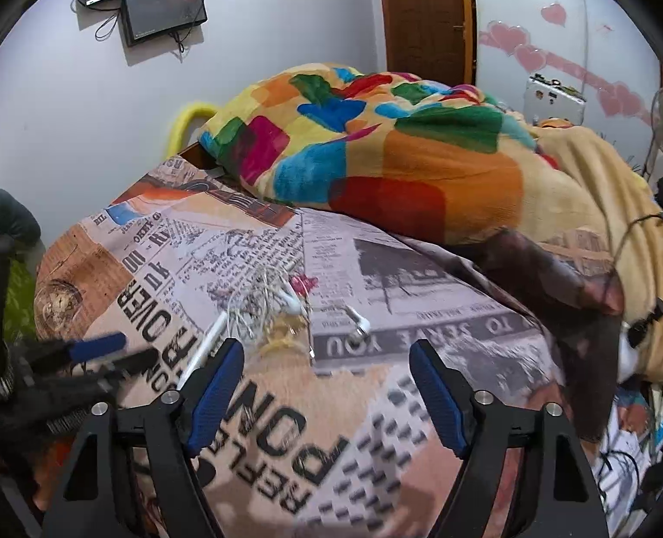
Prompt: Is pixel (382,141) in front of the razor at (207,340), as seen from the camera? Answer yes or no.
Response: no

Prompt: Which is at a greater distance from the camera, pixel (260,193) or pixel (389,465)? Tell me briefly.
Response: That's pixel (260,193).

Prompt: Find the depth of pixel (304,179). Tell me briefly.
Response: Looks like 40 cm.

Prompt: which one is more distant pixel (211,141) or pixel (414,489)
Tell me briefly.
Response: Pixel (211,141), I'd say.

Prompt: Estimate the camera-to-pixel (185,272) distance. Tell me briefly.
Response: Looks like 29 cm.

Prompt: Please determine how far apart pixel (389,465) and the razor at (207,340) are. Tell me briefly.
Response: Roughly 18 cm in a straight line.

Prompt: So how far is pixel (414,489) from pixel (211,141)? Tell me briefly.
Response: Looks like 78 cm.

